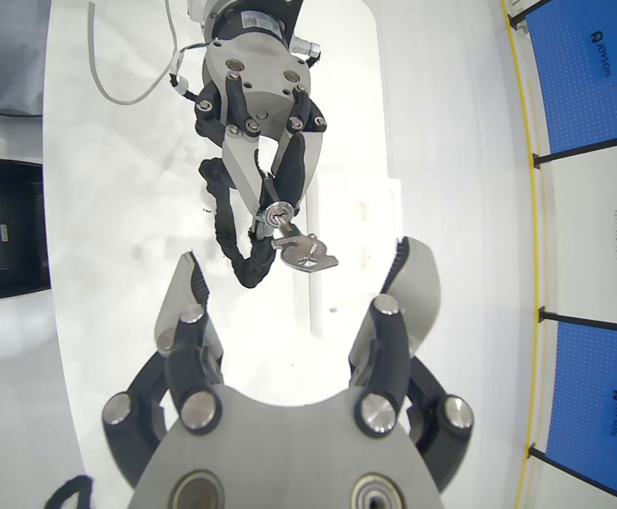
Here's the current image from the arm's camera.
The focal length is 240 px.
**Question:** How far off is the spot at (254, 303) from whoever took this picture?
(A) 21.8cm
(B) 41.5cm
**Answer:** (B) 41.5cm

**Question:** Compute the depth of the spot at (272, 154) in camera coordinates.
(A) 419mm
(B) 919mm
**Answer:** (A) 419mm

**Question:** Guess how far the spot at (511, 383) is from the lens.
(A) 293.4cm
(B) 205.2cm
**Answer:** (B) 205.2cm

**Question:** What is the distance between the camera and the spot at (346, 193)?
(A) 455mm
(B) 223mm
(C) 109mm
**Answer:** (A) 455mm

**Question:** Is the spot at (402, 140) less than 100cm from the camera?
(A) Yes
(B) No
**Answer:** (B) No

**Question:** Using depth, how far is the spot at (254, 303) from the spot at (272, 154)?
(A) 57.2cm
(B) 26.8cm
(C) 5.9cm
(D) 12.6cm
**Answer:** (B) 26.8cm

